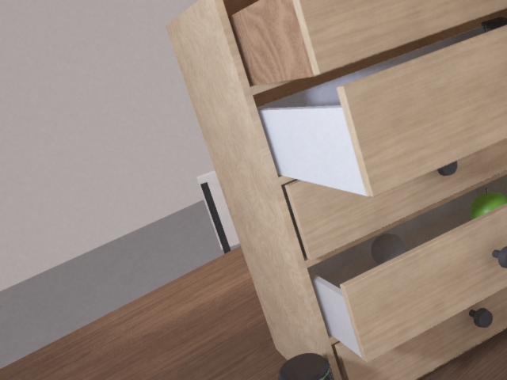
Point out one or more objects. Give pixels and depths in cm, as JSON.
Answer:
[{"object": "ball", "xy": [387, 248], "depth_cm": 83.1}]

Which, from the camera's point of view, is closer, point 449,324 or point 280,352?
point 449,324

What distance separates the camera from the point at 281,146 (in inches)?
25.43

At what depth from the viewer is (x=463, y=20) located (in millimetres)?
539

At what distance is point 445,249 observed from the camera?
0.67 m

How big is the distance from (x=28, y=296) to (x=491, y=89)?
4.32 meters

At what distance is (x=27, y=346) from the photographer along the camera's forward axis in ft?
10.89

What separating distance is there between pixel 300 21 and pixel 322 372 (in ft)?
1.35

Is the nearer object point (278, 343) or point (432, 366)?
point (432, 366)

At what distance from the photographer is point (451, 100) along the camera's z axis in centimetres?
50.4

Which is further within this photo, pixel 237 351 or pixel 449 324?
pixel 237 351

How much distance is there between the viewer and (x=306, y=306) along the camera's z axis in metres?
0.73

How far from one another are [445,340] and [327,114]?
1.447 ft

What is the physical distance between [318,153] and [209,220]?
419.5cm

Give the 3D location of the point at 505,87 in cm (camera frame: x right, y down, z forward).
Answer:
(23.7, -9.7, 52.4)

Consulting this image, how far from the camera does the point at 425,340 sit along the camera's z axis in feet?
2.53

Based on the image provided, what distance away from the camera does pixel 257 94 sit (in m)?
0.92

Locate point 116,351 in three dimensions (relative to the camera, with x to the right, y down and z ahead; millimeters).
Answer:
(-291, 343, 1176)
